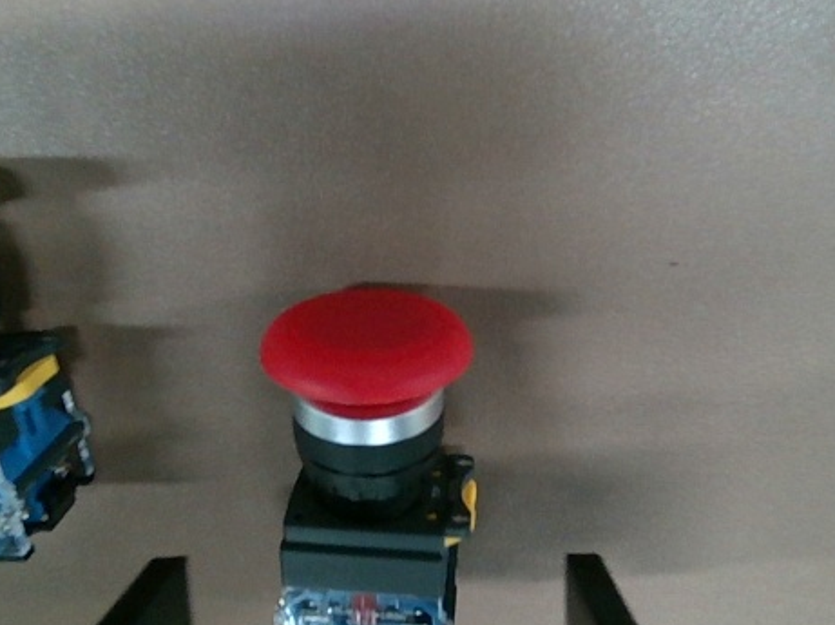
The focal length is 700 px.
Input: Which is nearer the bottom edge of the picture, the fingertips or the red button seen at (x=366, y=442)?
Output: the fingertips
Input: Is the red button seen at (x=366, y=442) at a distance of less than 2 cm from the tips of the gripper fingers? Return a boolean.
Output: false
